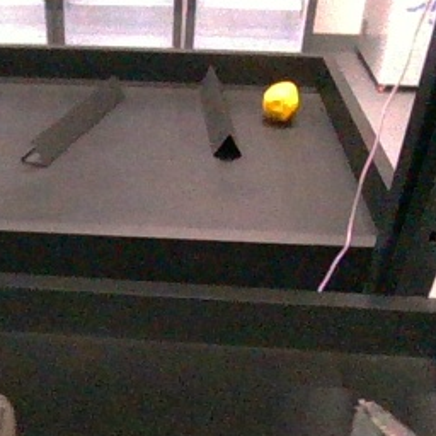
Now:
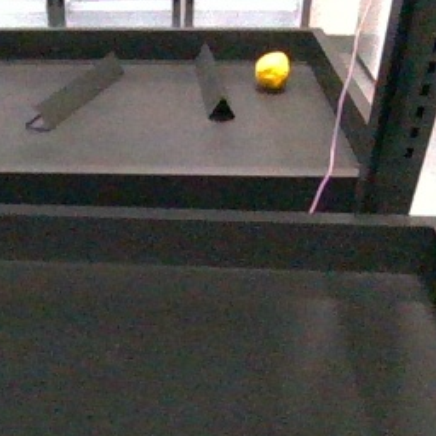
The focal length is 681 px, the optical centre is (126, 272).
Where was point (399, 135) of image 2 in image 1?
[424, 215]
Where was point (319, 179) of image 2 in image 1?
[334, 250]
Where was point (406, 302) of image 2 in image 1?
[422, 394]
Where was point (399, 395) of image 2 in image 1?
out of view
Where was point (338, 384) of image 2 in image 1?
out of view
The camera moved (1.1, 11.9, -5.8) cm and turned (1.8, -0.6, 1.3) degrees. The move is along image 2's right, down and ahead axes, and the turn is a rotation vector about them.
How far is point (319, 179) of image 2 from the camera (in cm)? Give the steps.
Same point in image 1: (334, 250)
Lens distortion: small
Corrected for the turn = (334, 250) rotated by (-1.8, 0.6, -1.3) degrees = (341, 267)
Disparity in y = 267 - 179 = 88 px
Pixels from centre = 267 - 272 = -5 px
Depth = (focal length * move down - pixels from centre * move ahead) / disparity = (681 * 11.9 - (-5) * (-5.8)) / 88 = (8103.9 - 29) / 88 = 8074.9 / 88 = 91.8 cm
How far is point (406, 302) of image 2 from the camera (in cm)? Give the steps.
Same point in image 1: (422, 394)
Lens distortion: small
Corrected for the turn = (422, 394) rotated by (-1.8, 0.6, -1.3) degrees = (435, 410)
Disparity in y = 410 - 302 = 108 px
Pixels from centre = 410 - 272 = 138 px
Depth = (focal length * move down - pixels from centre * move ahead) / disparity = (681 * 11.9 - 138 * (-5.8)) / 108 = (8103.9 - (-800.4)) / 108 = 8904.3 / 108 = 82.4 cm
